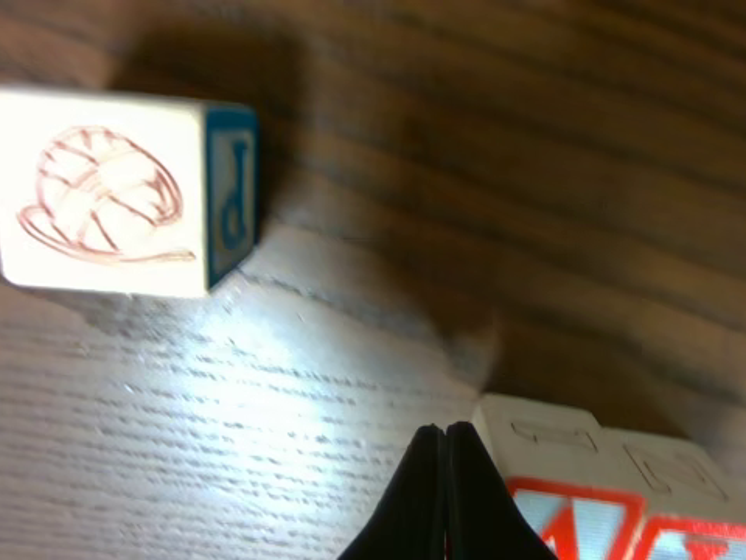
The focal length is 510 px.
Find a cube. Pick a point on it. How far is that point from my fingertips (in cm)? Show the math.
Where the fingertips would meet: pixel (437, 463), depth ~ 9.5 cm
Cube: pixel (123, 168), depth ~ 7.2 cm
Ahead = object depth - fingertip depth = 7.2 - 9.5 = -2.3 cm
Right of the fingertips ~ -4.5 cm
Down from the fingertips ~ -5.1 cm
Total distance = sqrt(ahead**2 + right**2 + down**2) = sqrt((-2.3)**2 + (-4.5)**2 + (-5.1)**2) = 7.2 cm
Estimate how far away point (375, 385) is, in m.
0.118
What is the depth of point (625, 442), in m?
0.119
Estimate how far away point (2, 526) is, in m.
0.121
